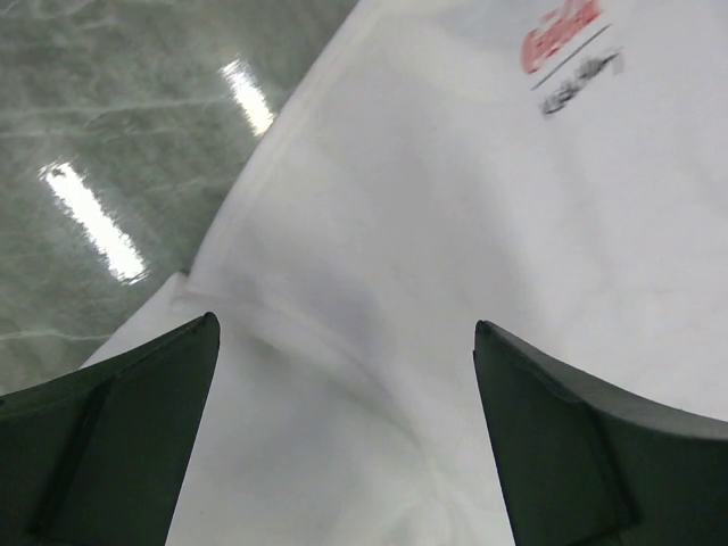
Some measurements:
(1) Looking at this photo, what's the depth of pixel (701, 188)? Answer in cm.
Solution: 30.2 cm
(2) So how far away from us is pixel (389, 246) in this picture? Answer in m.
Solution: 0.248 m
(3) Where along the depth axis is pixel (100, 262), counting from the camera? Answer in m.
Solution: 0.209 m
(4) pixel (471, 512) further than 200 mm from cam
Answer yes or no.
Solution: Yes
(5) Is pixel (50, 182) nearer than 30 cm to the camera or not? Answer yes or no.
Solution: Yes
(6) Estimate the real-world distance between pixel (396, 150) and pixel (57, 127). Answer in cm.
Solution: 15.9 cm
